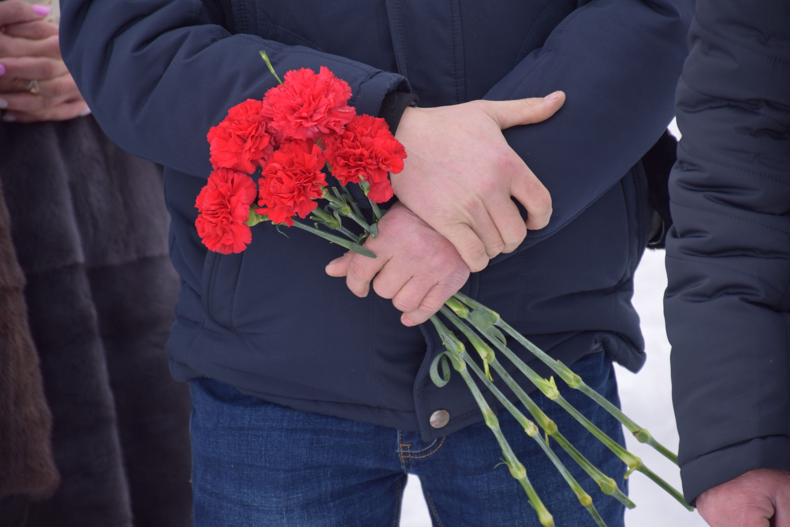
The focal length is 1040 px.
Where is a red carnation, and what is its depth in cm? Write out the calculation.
Location: (309, 104)
Endpoints: (266, 108), (347, 100)
Apparent span = sqrt((347 - 266)^2 + (108 - 100)^2) = 81 px
Real span ≈ 6.8 cm
Distance = focal length * real span / apparent span = 1040 * 6.8 / 81 = 87.3 cm
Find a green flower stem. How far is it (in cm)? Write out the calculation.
Location: (568, 408)
Endpoints: (461, 299), (691, 508)
Apparent span = sqrt((691 - 461)^2 + (508 - 299)^2) = 311 px
Real span ≈ 28.2 cm
Distance = focal length * real span / apparent span = 1040 * 28.2 / 311 = 94.3 cm
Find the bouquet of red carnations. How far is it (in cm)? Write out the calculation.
Location: (296, 163)
Endpoints: (195, 205), (386, 126)
Apparent span = sqrt((386 - 195)^2 + (205 - 126)^2) = 207 px
Real span ≈ 17.3 cm
Distance = focal length * real span / apparent span = 1040 * 17.3 / 207 = 86.9 cm
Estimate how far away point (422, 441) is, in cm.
110.4
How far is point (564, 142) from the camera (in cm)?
99.0
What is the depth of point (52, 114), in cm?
136.5
